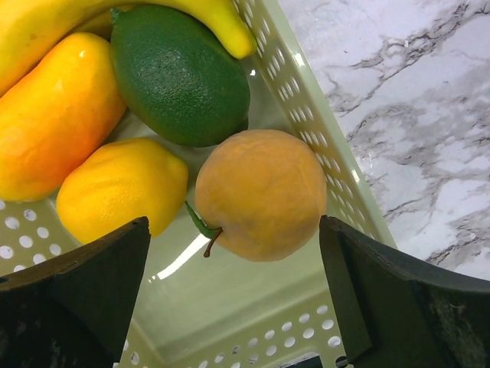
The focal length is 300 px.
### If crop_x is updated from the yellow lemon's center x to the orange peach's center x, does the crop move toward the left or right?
right

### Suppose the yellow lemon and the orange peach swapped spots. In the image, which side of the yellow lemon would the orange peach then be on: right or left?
left

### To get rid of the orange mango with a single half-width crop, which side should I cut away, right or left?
left

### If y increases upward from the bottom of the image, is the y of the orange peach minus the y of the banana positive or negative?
negative

